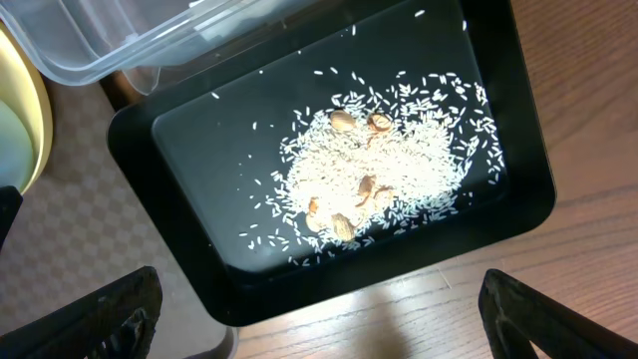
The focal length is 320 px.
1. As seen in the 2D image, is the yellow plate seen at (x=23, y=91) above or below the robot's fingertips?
above
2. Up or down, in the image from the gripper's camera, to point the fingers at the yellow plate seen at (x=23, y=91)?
up
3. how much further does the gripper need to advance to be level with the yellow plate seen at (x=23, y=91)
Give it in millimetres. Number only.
172
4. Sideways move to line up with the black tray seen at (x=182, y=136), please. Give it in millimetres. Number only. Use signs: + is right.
-106
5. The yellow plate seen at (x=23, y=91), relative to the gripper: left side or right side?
left
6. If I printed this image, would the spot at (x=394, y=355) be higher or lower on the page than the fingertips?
lower
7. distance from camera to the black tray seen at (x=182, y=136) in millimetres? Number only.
255
